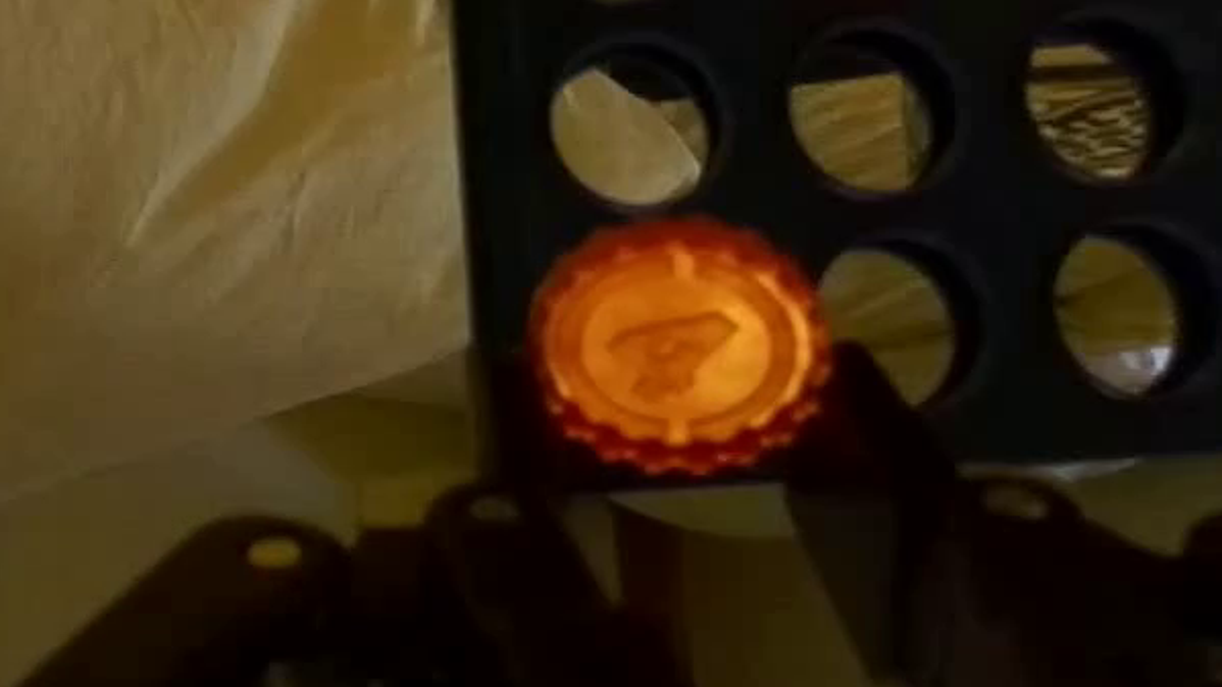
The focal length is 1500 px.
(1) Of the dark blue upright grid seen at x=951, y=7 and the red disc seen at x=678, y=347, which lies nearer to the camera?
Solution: The red disc
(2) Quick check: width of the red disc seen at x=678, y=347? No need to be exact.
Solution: 3 centimeters
